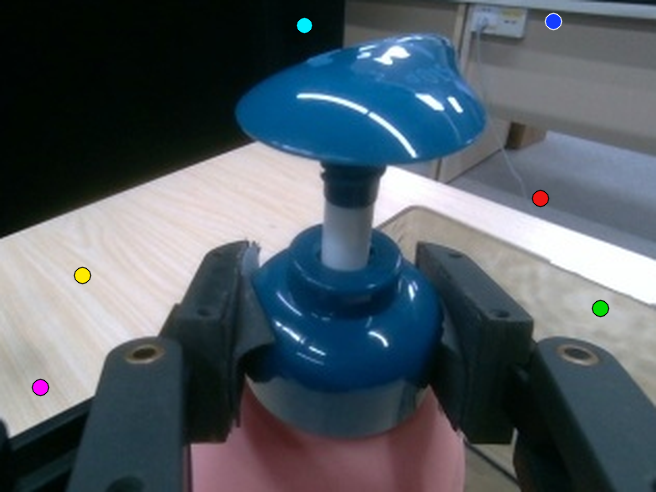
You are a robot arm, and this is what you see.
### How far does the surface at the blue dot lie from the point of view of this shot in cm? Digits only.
142.9

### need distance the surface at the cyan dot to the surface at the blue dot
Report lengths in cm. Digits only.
76.1

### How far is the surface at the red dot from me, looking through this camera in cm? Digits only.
189.3

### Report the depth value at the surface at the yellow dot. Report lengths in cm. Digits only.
39.8

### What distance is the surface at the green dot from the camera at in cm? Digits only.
29.3

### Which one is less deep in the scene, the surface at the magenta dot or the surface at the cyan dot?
surface at the magenta dot

